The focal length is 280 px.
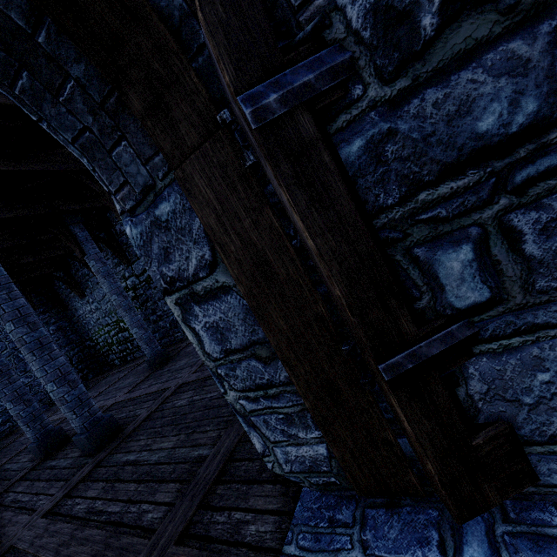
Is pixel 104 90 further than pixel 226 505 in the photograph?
No

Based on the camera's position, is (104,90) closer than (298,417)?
Yes

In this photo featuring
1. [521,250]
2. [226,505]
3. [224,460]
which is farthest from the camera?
[224,460]

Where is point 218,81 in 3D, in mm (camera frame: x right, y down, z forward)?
(-263, -870, 1229)

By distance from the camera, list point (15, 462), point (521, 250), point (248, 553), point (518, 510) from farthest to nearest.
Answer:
point (15, 462) → point (248, 553) → point (518, 510) → point (521, 250)

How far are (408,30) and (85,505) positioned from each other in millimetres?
5265

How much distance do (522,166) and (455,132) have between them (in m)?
0.24

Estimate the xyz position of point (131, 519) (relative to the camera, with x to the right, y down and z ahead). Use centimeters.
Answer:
(-146, 240, 277)

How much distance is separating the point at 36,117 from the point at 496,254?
2.35m

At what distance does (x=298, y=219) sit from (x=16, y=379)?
27.1 ft

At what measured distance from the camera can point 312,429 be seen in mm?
1737

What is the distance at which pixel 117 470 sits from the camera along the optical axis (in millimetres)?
3877

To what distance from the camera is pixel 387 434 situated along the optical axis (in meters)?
1.50

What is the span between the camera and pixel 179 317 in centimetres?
190

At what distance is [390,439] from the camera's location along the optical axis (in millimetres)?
1506

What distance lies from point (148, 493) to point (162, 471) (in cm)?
27

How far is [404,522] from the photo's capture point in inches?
60.1

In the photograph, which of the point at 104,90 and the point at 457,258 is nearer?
the point at 457,258

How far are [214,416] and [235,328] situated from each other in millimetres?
2810

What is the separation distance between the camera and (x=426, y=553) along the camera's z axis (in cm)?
136

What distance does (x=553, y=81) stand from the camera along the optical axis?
844mm

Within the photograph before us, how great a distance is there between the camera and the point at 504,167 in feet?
3.14

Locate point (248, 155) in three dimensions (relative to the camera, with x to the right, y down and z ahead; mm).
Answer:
(-132, -543, 1229)
